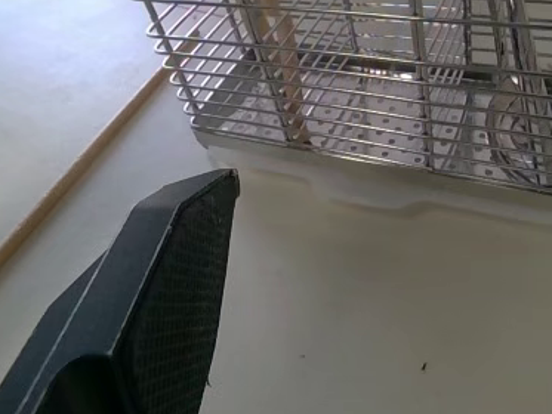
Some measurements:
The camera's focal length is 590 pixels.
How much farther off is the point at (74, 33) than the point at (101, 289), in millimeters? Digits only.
426
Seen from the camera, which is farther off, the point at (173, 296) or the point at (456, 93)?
point at (456, 93)
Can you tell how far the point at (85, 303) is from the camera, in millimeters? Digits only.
66
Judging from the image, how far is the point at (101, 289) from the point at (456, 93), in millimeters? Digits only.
267
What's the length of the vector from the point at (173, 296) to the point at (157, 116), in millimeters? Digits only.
325
